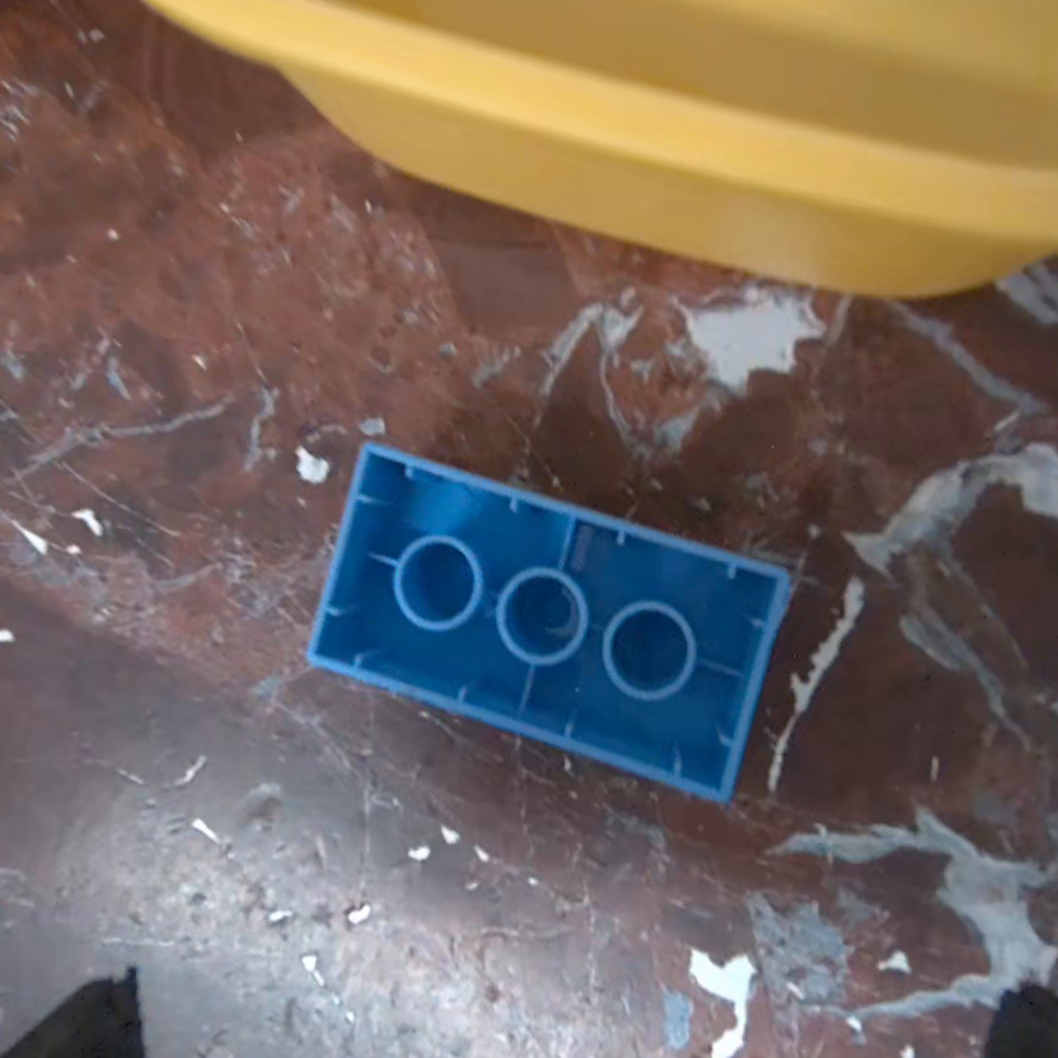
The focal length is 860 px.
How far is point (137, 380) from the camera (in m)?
0.15
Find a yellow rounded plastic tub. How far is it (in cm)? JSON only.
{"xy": [851, 27], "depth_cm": 13.9}
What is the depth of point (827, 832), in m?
0.14
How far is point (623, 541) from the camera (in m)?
0.13
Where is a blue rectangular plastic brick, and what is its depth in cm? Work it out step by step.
Position in the image: (520, 609)
Opposite edges: (513, 730), (581, 509)
Size in pixels = √((581 - 513)² + (730 - 509)²) = 231 px
Actual size ≈ 3.2 cm
Distance = focal length · actual size / size in pixels = 860 · 3.2 / 231 = 11.9 cm
